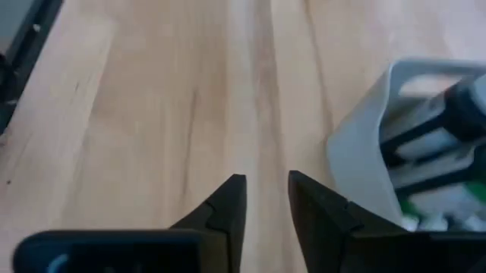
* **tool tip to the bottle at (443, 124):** 12 cm
